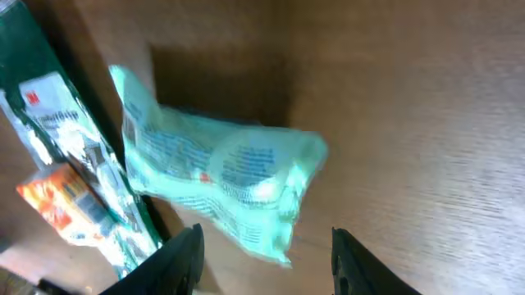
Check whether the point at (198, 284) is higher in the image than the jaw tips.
No.
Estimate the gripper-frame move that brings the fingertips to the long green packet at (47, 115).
Left by 15.7 cm; up by 1.2 cm; forward by 11.3 cm.
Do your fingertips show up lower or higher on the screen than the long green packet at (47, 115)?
Lower.
